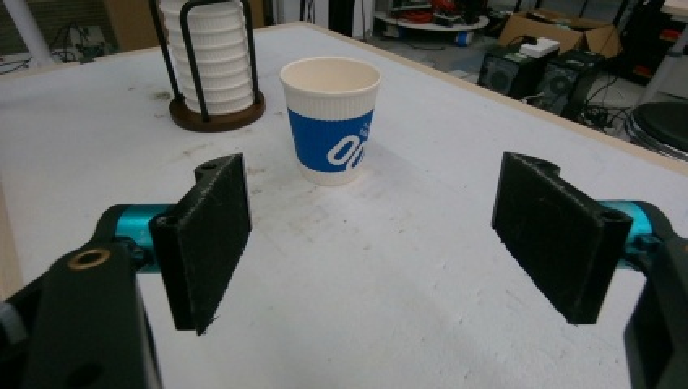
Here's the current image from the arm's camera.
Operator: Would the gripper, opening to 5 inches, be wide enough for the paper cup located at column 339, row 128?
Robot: Yes
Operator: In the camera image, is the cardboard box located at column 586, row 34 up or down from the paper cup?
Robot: Up
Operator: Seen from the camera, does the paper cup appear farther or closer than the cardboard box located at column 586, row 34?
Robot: Closer
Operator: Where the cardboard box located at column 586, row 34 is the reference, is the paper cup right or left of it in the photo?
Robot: Left
